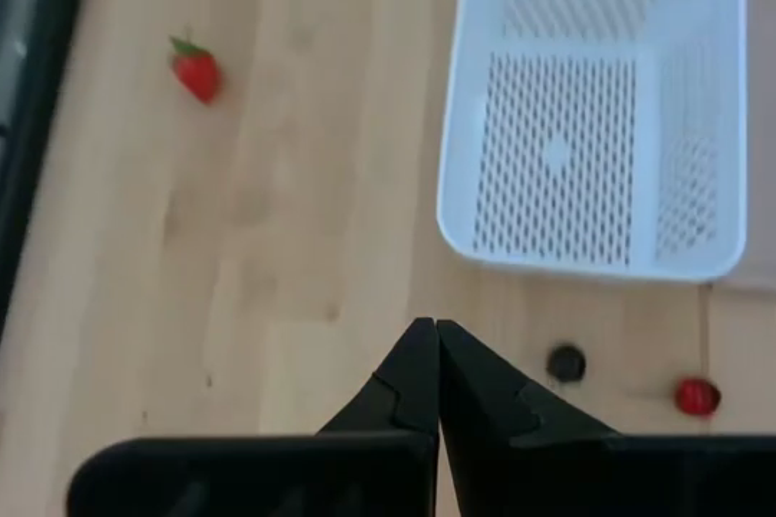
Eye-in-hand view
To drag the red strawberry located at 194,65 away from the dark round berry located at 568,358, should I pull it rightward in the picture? no
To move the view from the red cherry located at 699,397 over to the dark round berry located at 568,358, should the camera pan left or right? left
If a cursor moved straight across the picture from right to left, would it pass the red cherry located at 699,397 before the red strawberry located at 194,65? yes
